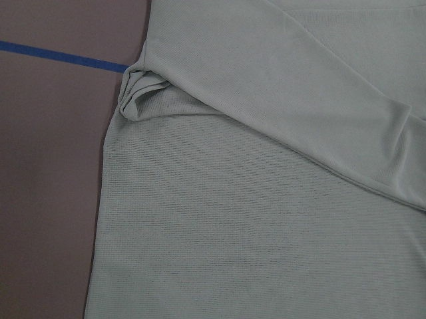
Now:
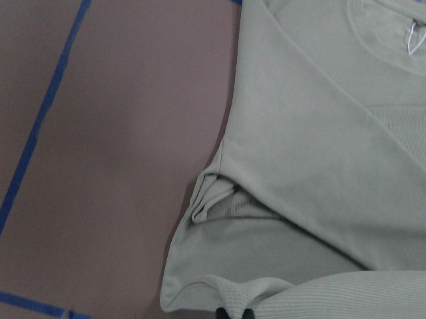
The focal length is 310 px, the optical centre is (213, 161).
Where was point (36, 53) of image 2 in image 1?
out of view
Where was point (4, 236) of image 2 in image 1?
out of view
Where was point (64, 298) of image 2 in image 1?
out of view
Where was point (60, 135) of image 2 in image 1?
out of view
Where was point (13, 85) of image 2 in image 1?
out of view
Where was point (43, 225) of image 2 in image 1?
out of view
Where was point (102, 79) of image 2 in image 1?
out of view
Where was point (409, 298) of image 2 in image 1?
out of view
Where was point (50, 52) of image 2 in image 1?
out of view
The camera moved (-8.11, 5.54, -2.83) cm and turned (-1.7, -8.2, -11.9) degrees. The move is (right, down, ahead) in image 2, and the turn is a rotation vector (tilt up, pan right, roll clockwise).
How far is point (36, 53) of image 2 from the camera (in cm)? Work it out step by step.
Same point in image 1: out of view, so can't triangulate
Depth ≈ 33.6 cm
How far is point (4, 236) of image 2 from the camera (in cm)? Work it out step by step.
Same point in image 1: out of view, so can't triangulate
Depth ≈ 31.7 cm
